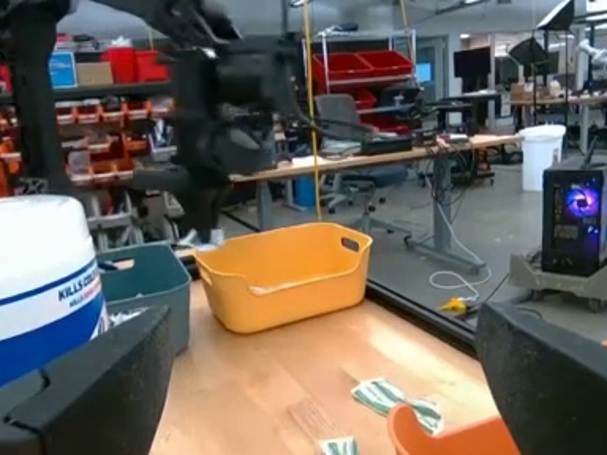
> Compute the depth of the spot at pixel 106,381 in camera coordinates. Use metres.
The spot at pixel 106,381 sits about 0.072 m away.
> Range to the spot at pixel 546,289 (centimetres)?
I'd estimate 259.8 cm.
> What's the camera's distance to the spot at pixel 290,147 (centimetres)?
It's 307.7 cm away.
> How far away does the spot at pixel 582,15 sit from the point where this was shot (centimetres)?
Roughly 511.2 cm.
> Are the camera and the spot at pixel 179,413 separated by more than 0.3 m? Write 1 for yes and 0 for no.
1
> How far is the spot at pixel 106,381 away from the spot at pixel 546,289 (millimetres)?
The distance is about 2824 mm.
